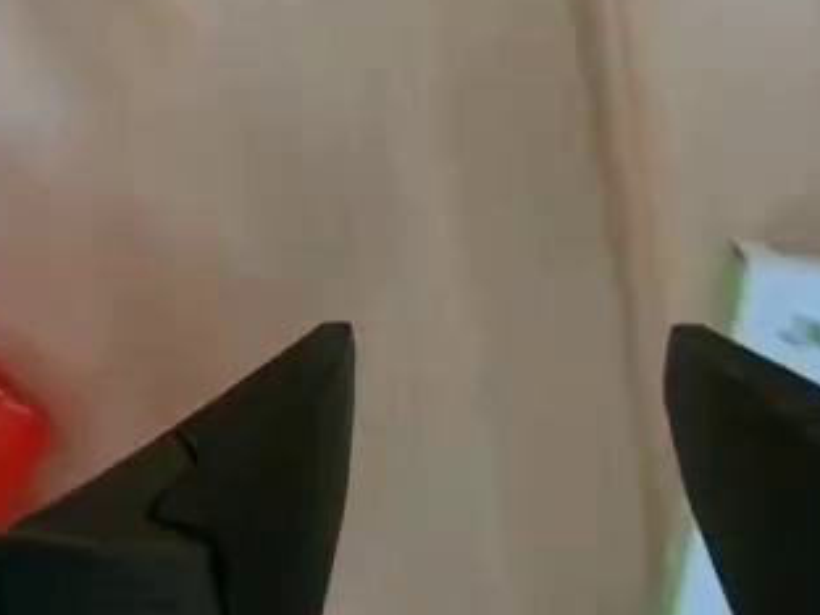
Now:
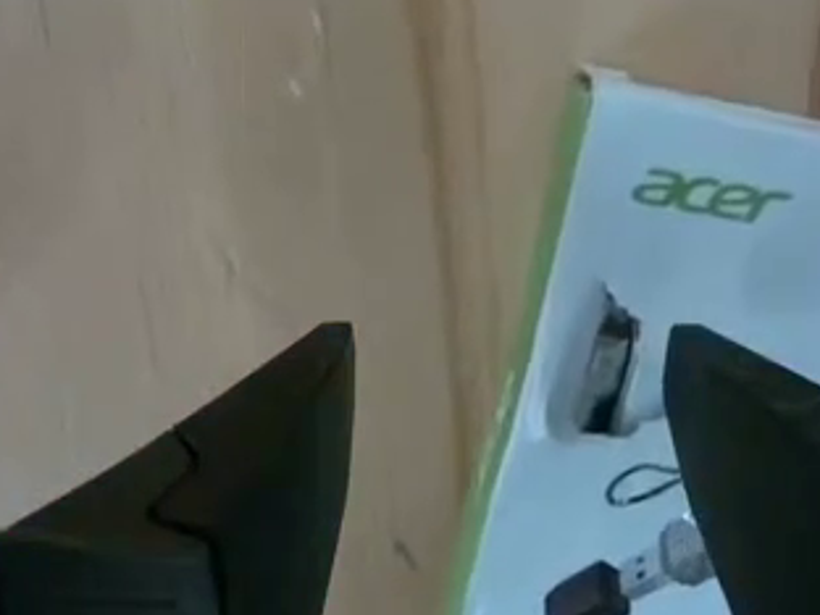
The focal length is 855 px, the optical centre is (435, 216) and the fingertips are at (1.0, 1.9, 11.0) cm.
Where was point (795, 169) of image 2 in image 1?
out of view
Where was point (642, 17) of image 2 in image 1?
[780, 208]
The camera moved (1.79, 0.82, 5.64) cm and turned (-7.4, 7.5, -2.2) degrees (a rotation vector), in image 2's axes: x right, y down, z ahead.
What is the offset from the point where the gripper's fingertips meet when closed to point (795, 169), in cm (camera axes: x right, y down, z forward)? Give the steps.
Same point in image 1: out of view, so can't triangulate
Depth by eye ≈ 13.5 cm
Right of the camera = (x - centre x) · depth / focal length = (795 - 435) · 13.5 / 855 = 5.7 cm
Down from the camera = (y - centre y) · depth / focal length = (169 - 216) · 13.5 / 855 = -0.7 cm
From the fingertips = (right, down, depth) - fingertips = (5.7, -0.7, 13.5) - (1.0, 1.9, 11.0) = (4.7, -2.6, 2.5) cm
Between the fingers? no
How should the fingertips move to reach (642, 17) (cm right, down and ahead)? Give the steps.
Same point in image 1: (780, 208)
Lens distortion: small
Without the rotation = (780, 208) rotated by (7.4, -7.5, 2.2) degrees = (660, 110)
Disparity in y = 110 - 17 = 93 px
Pixels from centre = 110 - 216 = -106 px
Depth = (focal length · move down - pixels from centre · move ahead) / disparity = (855 · 0.82 - (-106) · 5.64) / 93 = (701.1 - (-597.84)) / 93 = 1298.94 / 93 = 14.0 cm
Right of the camera = (x - centre x) · depth / focal length = (642 - 435) · 14.0 / 855 = 3.4 cm
Down from the camera = (y - centre y) · depth / focal length = (17 - 216) · 14.0 / 855 = -3.3 cm
From the fingertips = (right, down, depth) - fingertips = (3.4, -3.3, 14.0) - (1.0, 1.9, 11.0) = (2.4, -5.2, 3.0) cm
Between the fingers? no
